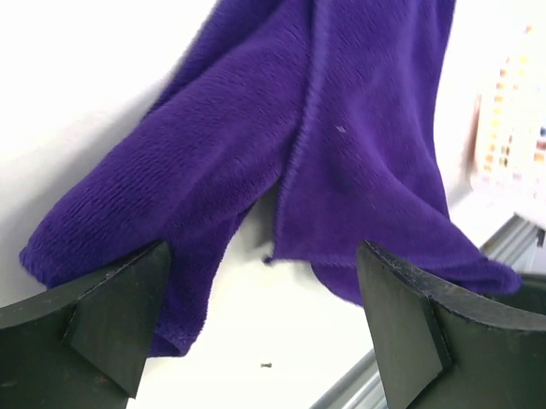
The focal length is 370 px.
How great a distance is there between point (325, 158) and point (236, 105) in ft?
0.171

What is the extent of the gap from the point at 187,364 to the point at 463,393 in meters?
0.144

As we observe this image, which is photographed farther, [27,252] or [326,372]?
[326,372]

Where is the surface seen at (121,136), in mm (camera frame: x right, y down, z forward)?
(-55, -25, 132)

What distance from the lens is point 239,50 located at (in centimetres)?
13.9

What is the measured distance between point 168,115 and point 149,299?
6.5cm

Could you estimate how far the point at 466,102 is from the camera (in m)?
0.313

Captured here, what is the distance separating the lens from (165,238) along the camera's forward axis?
0.135 metres

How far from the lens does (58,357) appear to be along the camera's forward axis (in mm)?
77

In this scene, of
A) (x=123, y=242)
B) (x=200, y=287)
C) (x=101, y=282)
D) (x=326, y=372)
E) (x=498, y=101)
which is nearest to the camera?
(x=101, y=282)

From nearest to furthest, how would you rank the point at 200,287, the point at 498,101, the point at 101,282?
the point at 101,282
the point at 200,287
the point at 498,101

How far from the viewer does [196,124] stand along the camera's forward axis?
127mm

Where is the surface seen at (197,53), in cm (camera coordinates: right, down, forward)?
(-2.8, -5.7, 13.8)

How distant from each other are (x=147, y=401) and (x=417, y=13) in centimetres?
23.3

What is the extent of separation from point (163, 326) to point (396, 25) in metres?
0.166

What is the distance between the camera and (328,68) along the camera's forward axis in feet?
0.499

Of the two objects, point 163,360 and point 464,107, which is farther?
point 464,107

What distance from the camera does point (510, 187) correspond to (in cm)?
31.5

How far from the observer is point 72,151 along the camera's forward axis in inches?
4.83

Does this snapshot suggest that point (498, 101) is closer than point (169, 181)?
No

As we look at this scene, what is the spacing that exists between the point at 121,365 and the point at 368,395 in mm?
295

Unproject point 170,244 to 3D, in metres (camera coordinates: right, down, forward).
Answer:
(-0.038, 0.015, 0.138)

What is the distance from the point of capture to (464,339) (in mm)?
67
